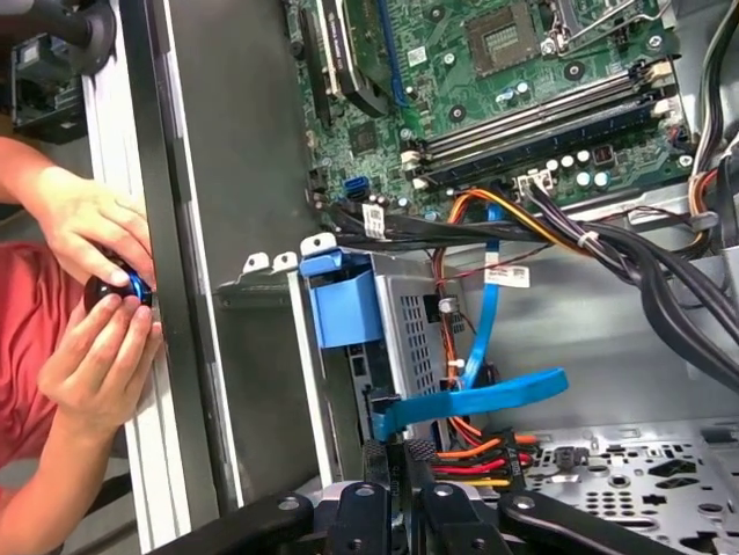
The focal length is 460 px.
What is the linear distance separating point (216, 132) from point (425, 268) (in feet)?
0.45

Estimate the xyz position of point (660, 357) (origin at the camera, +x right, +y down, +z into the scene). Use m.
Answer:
(0.176, 0.048, 0.276)

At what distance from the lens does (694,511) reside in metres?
0.18

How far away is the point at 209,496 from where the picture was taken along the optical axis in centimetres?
19.9

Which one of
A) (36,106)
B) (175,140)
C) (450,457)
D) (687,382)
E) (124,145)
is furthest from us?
(36,106)

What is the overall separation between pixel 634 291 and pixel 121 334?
41.3 centimetres

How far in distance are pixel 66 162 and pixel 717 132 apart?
2.20 metres

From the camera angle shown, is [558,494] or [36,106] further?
[36,106]

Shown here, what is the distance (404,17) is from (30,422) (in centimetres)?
72.9

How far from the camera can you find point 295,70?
37.4 centimetres

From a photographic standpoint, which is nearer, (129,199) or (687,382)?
(687,382)

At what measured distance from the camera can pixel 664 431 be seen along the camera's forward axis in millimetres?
272

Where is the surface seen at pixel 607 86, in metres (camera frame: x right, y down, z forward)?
(0.139, -0.112, 0.268)

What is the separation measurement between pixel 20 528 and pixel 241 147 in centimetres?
52.7

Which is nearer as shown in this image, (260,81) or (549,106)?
(549,106)

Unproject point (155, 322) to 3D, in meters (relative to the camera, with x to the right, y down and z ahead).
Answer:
(-0.206, 0.044, 0.440)

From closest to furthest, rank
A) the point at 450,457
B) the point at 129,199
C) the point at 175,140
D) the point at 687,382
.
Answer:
the point at 450,457, the point at 175,140, the point at 687,382, the point at 129,199

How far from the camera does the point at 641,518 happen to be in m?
0.19

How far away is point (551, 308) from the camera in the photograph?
30.4 centimetres

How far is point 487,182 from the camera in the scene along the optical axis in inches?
11.82

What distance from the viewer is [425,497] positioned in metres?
0.11

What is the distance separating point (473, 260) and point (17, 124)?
2.16m

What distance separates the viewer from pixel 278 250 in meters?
0.29
